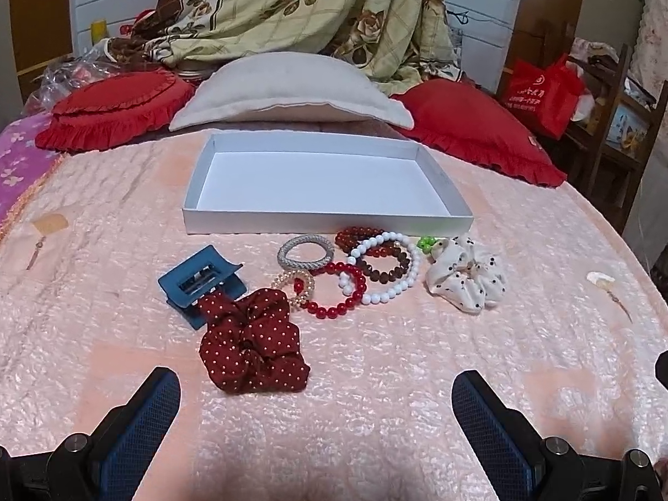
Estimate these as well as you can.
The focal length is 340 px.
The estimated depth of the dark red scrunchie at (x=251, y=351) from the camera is 23.9 centimetres.
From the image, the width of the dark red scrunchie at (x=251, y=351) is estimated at 7.2 centimetres.
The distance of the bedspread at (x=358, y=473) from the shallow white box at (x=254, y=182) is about 36.3 centimetres.
